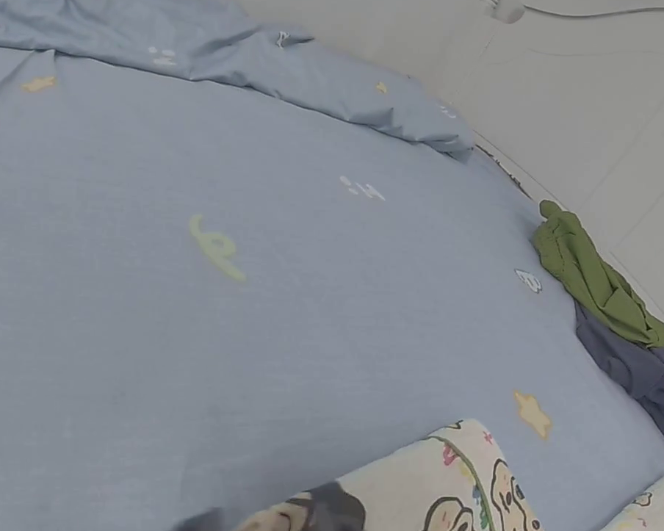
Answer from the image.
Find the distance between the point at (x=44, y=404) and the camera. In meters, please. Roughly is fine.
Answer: Approx. 0.09 meters
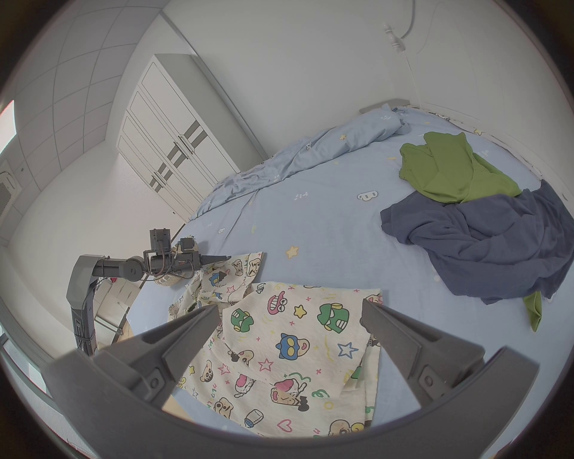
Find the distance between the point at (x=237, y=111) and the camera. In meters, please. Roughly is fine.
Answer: Approx. 1.40 meters
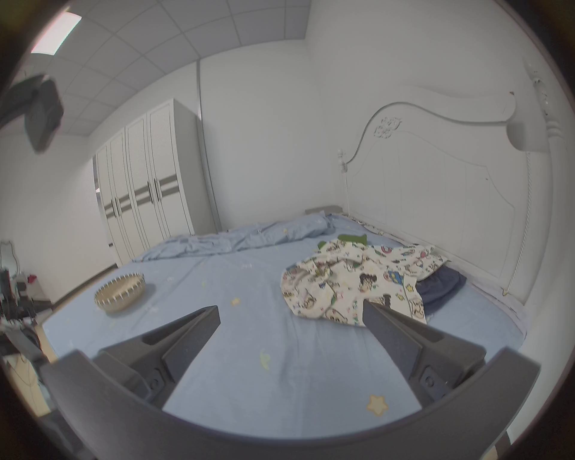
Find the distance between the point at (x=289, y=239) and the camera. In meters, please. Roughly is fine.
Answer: Approx. 0.92 meters
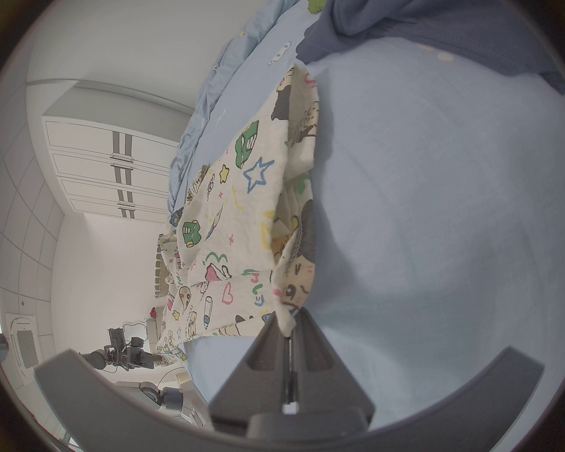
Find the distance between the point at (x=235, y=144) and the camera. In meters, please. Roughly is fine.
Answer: Approx. 0.14 meters
